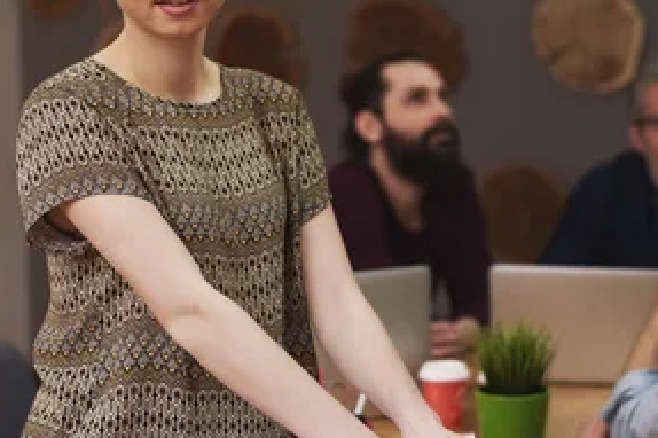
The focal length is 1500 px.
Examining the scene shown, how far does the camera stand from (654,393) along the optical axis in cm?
218

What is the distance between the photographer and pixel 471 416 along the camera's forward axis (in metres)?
2.50

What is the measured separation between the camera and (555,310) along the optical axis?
268cm

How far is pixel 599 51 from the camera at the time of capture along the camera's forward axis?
4301 mm

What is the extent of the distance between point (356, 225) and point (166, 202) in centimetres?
199

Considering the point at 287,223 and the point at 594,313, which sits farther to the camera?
the point at 594,313

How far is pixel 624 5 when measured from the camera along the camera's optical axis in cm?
425

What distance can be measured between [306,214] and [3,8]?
3958 millimetres

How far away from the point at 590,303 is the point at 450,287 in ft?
2.71

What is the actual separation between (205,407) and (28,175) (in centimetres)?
27

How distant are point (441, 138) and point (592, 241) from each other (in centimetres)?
44

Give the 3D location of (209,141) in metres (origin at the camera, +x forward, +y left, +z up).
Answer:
(1.44, 0.11, 0.07)

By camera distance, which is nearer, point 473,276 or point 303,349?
point 303,349

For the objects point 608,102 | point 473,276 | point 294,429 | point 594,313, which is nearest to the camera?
point 294,429

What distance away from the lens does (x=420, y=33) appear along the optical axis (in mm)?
4588

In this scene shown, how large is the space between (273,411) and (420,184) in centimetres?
220

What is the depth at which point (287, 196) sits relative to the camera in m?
1.52

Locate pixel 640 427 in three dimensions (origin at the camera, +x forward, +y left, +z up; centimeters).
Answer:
(217, -45, -30)

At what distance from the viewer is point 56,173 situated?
1.36 metres

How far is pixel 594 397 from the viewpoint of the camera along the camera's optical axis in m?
2.64

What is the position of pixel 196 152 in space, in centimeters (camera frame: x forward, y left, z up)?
(142, 13, 6)

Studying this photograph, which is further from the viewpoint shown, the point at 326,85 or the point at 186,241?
the point at 326,85

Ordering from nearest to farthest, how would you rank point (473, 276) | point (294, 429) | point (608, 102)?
1. point (294, 429)
2. point (473, 276)
3. point (608, 102)
